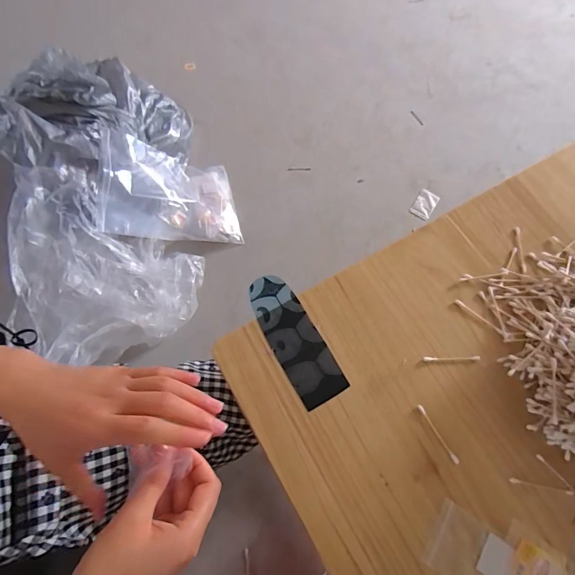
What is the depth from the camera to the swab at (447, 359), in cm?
44.4
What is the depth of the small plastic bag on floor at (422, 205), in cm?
114.1
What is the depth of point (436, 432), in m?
0.407
